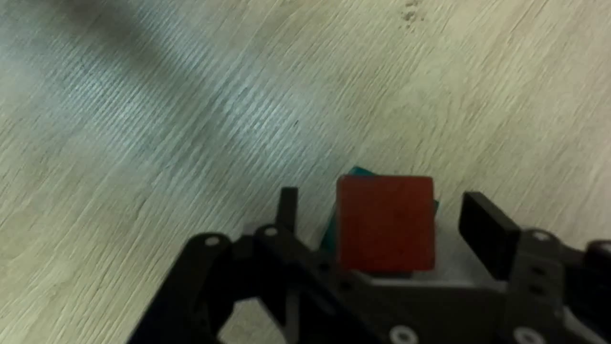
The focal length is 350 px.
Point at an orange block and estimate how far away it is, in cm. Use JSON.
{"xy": [384, 202], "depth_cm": 19.3}
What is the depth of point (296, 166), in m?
0.235
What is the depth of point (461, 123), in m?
0.236
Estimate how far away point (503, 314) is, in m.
0.078
